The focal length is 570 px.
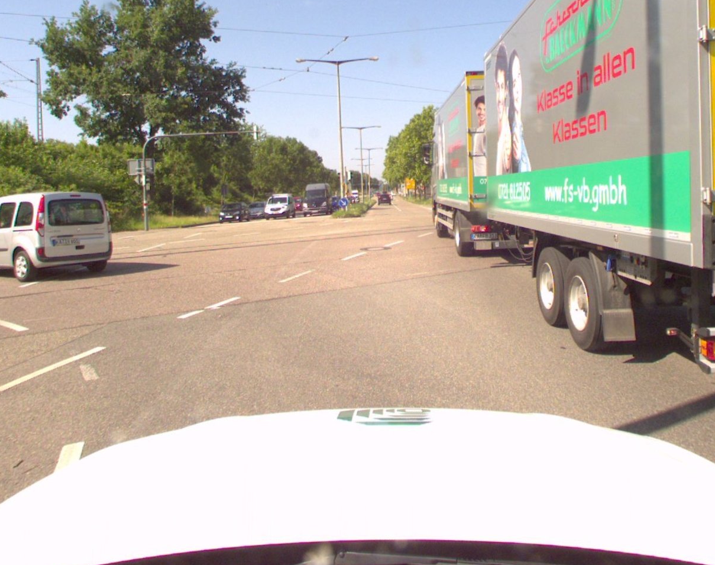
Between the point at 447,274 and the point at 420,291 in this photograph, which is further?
the point at 447,274

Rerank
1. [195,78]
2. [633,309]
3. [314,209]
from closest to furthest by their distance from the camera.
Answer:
1. [633,309]
2. [314,209]
3. [195,78]

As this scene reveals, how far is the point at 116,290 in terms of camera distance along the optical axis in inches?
418

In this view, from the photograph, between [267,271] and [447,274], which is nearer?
[447,274]

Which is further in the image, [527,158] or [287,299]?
[287,299]

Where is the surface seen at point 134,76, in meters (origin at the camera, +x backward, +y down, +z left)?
(-48.24, -17.60, 19.28)

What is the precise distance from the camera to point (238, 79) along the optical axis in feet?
165

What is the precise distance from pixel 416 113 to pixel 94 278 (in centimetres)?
6730

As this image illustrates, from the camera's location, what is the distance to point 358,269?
11.5m

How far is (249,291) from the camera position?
32.0ft

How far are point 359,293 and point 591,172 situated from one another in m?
4.75

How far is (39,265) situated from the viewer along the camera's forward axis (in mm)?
11471

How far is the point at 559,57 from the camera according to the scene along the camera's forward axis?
17.0ft

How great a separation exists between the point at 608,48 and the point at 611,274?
5.84 feet

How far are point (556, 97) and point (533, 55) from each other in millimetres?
1059

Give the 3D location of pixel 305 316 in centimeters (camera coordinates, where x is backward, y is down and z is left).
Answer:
(-745, 39, 64)

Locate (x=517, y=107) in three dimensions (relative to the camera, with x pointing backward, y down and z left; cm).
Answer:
(-686, -215, -201)

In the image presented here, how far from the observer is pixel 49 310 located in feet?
29.4

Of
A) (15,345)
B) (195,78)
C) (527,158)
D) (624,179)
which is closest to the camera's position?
(624,179)

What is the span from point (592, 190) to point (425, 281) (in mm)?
5144

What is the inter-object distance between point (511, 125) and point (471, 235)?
502cm

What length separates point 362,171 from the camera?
235 ft

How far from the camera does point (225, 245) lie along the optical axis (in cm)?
1873
